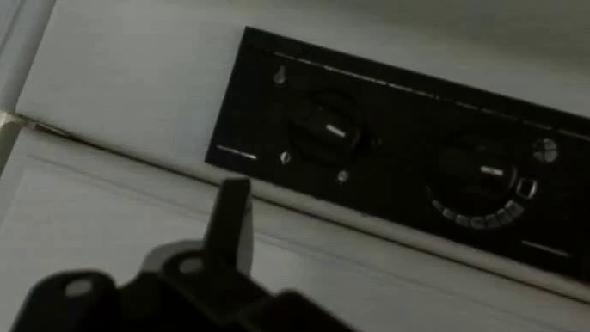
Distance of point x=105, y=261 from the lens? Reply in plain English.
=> It's roughly 23.2 cm from the lens.
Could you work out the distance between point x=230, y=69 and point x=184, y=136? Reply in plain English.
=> I'd say 2.9 cm.
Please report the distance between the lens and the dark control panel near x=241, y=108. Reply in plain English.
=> About 22.1 cm.
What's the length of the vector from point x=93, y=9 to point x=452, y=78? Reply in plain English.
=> Straight line: 13.6 cm.
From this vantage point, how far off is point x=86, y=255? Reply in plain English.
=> 23.3 cm or so.
